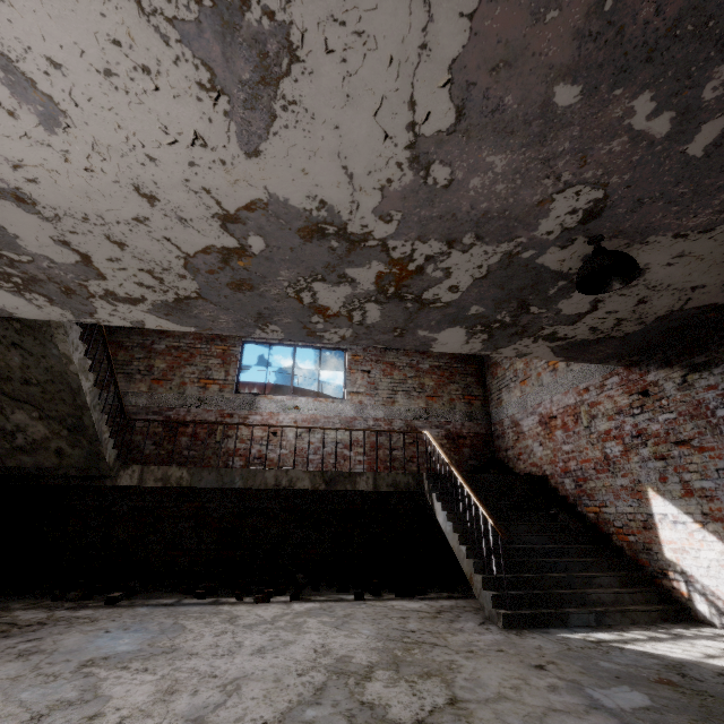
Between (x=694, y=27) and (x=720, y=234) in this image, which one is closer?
(x=694, y=27)

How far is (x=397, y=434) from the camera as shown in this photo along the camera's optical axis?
859 centimetres

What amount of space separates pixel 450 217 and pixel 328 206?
2.99 feet

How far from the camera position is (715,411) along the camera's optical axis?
418 cm

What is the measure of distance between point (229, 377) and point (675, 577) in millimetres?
8344

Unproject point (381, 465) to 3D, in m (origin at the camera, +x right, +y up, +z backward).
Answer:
(0.45, -2.36, -8.26)

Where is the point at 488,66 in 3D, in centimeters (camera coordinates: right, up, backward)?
(62, 146, -178)

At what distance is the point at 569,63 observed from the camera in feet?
5.81

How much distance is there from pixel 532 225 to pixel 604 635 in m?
4.15

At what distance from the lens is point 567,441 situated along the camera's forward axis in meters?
6.47

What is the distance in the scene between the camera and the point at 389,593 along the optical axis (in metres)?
5.46

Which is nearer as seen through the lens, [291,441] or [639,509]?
[639,509]

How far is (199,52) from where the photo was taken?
175 cm

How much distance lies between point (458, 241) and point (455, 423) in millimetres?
6664

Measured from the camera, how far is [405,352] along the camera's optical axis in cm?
944

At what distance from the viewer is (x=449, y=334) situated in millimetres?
4508

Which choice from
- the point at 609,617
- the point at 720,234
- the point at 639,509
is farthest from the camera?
the point at 639,509

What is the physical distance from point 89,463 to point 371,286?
5353 mm

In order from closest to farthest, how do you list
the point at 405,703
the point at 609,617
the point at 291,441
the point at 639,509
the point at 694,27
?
the point at 694,27
the point at 405,703
the point at 609,617
the point at 639,509
the point at 291,441

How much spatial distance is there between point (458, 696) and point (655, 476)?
408 cm

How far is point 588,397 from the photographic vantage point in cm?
605

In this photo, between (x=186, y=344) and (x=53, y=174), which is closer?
(x=53, y=174)

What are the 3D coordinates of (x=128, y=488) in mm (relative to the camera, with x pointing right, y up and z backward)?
(-4689, -2532, -7266)
